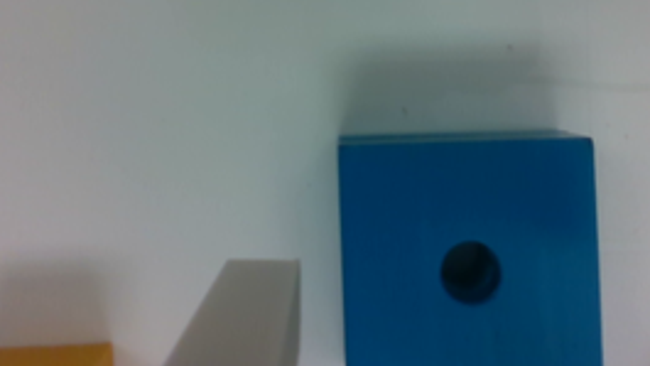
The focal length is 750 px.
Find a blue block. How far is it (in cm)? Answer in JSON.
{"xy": [472, 229], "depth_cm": 20.3}
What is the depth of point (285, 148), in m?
0.23
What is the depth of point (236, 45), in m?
0.23
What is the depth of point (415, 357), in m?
0.20
